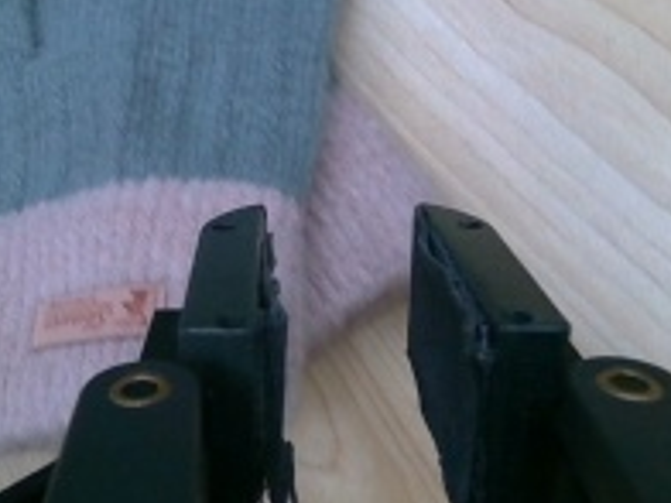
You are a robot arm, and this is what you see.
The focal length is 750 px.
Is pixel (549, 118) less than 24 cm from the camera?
Yes
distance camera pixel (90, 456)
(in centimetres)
6.0 cm or so.
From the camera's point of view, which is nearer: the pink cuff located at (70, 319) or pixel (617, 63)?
That's the pink cuff located at (70, 319).
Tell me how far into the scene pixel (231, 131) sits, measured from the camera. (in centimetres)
Approximately 16.1 cm.
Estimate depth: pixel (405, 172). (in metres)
Estimated at 0.176 m.
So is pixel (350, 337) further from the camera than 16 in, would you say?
No
